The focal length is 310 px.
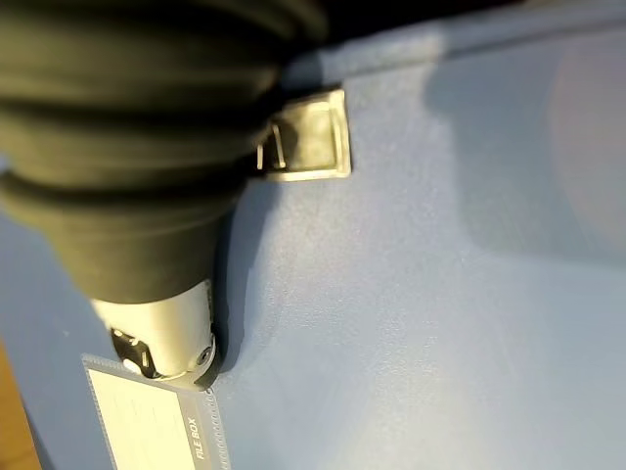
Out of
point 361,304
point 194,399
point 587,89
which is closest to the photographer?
point 587,89

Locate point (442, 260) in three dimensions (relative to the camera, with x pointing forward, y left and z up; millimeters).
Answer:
(83, -39, -3)

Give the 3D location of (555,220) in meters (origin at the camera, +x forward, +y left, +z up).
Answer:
(0.071, -0.059, 0.007)

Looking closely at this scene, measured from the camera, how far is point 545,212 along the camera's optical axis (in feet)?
0.23

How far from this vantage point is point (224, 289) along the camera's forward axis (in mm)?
115

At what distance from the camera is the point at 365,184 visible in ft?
0.28

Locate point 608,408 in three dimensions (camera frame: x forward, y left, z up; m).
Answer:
(0.075, -0.077, -0.039)

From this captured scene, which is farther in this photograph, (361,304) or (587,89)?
(361,304)

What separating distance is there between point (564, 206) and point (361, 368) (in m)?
0.07

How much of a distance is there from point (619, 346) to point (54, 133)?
13.4 centimetres

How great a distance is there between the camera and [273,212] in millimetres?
97

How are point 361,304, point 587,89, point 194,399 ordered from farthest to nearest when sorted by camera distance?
point 194,399 → point 361,304 → point 587,89

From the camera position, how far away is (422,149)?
79 millimetres

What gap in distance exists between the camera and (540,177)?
7.0 centimetres

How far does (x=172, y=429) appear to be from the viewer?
0.495 feet

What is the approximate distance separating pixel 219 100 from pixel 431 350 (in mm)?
87

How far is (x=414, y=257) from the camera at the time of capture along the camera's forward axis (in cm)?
8.6

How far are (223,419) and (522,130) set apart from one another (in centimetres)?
14.6

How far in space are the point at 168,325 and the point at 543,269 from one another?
0.11 m

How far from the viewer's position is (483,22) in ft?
0.22

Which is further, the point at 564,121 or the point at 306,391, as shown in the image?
the point at 306,391

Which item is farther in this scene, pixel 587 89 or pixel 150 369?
pixel 150 369

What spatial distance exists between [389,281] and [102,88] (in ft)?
0.27
